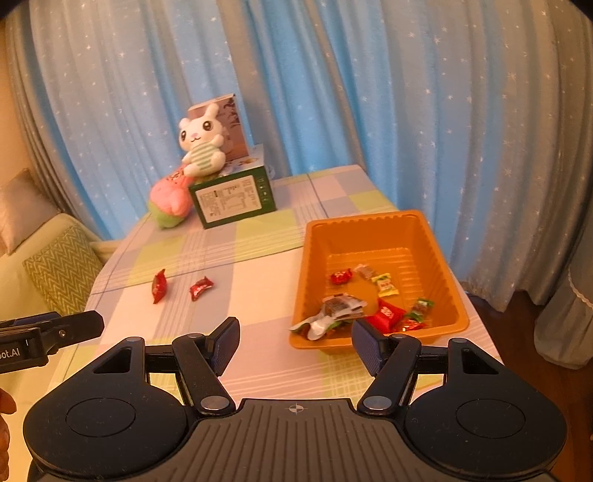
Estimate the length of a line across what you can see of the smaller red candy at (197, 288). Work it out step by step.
Actual size ≈ 4.8 cm
Edges: (190, 295), (209, 279)
Size in pixels = sqrt((209 - 190)^2 + (295 - 279)^2) = 25 px
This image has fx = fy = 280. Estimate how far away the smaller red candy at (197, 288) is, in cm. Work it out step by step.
Distance = focal length * actual size / size in pixels = 280 * 4.8 / 25 = 53.8 cm
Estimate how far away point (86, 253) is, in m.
1.16
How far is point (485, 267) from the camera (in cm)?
108.0
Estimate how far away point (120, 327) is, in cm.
47.9
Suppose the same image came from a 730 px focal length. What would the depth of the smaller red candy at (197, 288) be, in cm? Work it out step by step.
Distance = focal length * actual size / size in pixels = 730 * 4.8 / 25 = 140.2 cm
